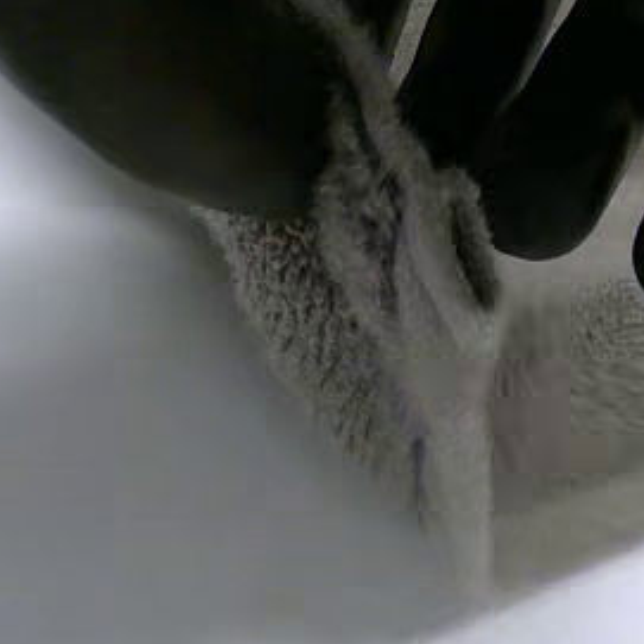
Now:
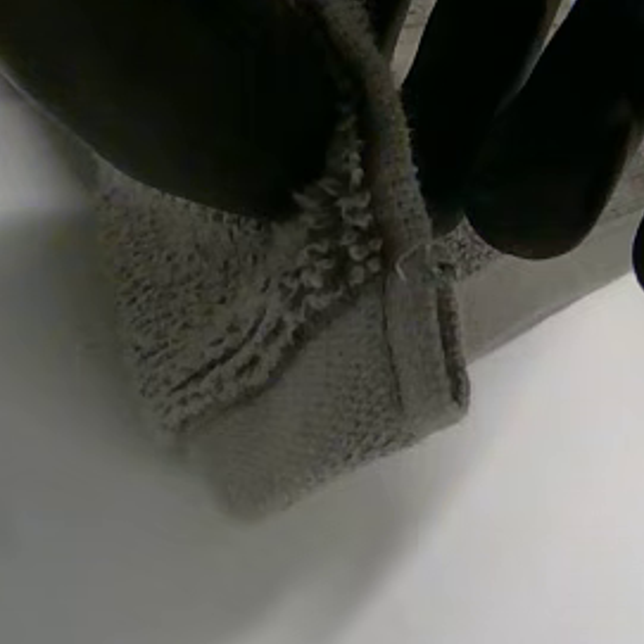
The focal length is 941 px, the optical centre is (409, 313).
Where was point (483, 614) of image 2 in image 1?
out of view
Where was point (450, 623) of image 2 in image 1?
out of view
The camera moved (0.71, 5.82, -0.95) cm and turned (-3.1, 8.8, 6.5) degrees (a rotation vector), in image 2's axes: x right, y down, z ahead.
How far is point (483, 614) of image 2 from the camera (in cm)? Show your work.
Same point in image 1: out of view, so can't triangulate
Depth by eye ≈ 20.2 cm
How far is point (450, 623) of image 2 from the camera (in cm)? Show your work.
Same point in image 1: out of view, so can't triangulate
Depth by eye ≈ 19.4 cm
